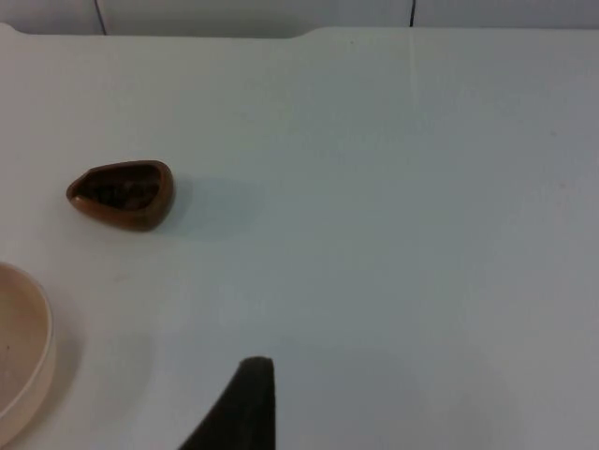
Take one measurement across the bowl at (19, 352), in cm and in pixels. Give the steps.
Physical size ≈ 9.9 cm
Edge pixels: (28, 276), (28, 425)
Size in the image = 425 - 276 = 149 px
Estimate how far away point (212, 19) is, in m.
0.74
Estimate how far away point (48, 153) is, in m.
0.59
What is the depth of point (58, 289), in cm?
47.8
